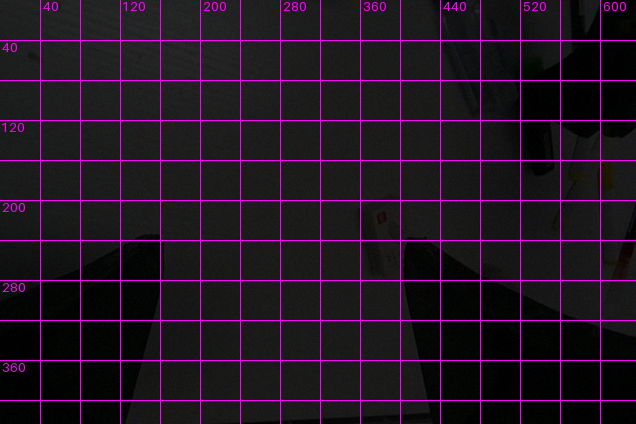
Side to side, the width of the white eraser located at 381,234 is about 1.2 inches.
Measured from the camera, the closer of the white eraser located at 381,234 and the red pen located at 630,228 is the white eraser.
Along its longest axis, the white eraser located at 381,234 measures 2.4 inches.
